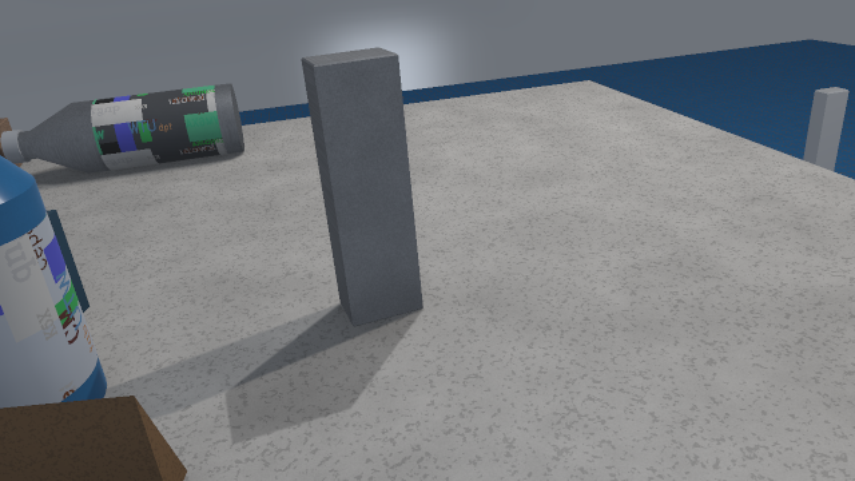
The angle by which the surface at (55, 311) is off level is 90°.
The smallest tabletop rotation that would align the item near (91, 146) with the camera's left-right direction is 13°.
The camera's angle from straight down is 66°.
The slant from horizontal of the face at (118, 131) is 75°.
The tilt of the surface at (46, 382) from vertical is 0°.
